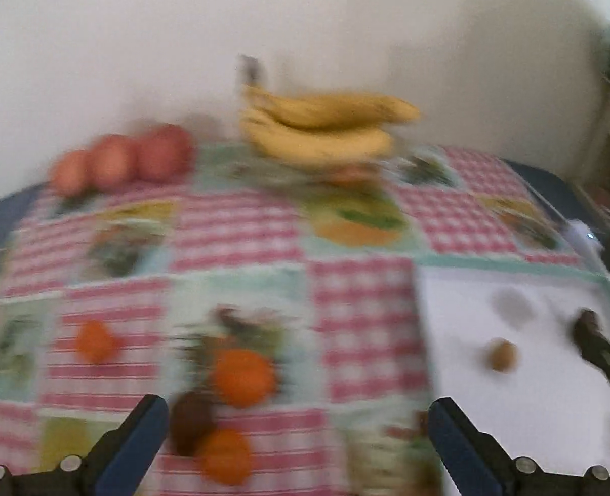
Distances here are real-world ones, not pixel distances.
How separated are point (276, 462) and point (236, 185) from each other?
29.5 centimetres

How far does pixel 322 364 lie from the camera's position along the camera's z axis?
8.22 inches

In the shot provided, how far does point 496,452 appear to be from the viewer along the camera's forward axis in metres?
0.060

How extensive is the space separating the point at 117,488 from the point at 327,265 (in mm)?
229

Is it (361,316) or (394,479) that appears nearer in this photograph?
(394,479)

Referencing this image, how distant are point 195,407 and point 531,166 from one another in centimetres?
66.5

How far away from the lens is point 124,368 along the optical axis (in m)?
0.197

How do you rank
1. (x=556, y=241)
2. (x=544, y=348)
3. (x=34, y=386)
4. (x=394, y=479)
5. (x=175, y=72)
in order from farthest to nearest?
(x=175, y=72) → (x=556, y=241) → (x=544, y=348) → (x=34, y=386) → (x=394, y=479)

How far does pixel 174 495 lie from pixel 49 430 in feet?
0.401

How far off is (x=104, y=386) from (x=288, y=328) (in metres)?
0.154

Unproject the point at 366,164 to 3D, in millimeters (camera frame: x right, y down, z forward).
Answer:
(64, -88, 315)

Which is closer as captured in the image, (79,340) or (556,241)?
(79,340)

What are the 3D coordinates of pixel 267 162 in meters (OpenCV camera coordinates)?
(-0.035, -0.084, 0.295)

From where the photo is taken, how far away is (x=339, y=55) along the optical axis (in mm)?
368

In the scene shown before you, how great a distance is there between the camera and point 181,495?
5.41 inches

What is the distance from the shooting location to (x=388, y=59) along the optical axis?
0.372 m

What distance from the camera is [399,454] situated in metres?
0.164

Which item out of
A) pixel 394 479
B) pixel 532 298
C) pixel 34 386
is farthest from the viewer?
pixel 532 298

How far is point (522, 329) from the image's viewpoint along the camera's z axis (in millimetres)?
227

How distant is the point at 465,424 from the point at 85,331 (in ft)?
0.801

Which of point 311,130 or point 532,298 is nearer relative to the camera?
point 532,298

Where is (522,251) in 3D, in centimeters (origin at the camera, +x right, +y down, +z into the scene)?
(24.8, -0.8, 29.3)

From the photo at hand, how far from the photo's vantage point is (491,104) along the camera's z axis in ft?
1.354
